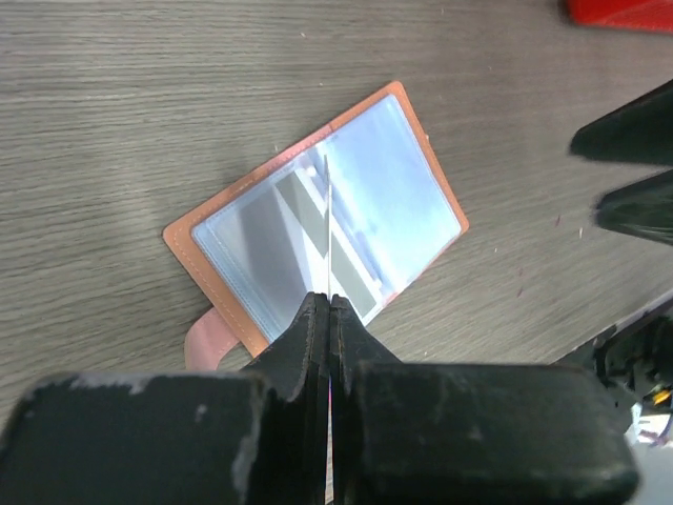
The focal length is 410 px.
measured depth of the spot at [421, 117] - 253 mm
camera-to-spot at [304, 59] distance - 212 mm
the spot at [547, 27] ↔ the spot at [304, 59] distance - 221 mm
